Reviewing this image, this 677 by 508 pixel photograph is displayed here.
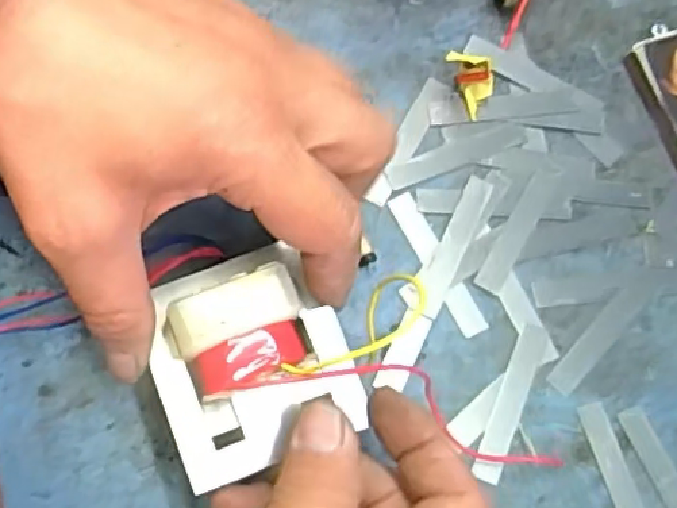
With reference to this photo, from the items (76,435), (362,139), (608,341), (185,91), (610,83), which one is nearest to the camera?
(185,91)

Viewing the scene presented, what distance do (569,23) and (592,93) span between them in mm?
37

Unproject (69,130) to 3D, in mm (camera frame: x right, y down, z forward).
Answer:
(-74, -34, 204)

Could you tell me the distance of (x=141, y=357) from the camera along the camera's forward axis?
0.256 metres

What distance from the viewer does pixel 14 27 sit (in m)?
0.202

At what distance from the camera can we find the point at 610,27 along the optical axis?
1.237 feet

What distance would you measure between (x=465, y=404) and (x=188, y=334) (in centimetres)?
12.6

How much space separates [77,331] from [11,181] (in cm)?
10.1

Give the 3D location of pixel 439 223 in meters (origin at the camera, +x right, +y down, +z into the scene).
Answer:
(0.042, -0.013, 0.336)

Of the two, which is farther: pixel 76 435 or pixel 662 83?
pixel 662 83

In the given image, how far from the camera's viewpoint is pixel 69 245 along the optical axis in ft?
0.711

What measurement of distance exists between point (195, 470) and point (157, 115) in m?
0.119

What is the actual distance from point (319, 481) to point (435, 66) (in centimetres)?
20.6

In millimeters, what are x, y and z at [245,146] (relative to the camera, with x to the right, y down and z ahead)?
(-26, -30, 213)

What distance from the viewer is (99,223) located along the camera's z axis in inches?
8.53

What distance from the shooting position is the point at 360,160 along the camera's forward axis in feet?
0.829

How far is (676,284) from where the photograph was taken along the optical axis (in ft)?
1.134

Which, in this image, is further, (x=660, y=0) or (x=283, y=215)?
(x=660, y=0)

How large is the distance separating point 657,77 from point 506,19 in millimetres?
70

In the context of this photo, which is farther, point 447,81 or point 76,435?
point 447,81

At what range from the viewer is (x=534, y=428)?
1.039 feet

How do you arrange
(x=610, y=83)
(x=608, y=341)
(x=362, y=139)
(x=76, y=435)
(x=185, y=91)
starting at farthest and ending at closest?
1. (x=610, y=83)
2. (x=608, y=341)
3. (x=76, y=435)
4. (x=362, y=139)
5. (x=185, y=91)

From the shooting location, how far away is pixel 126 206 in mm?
219
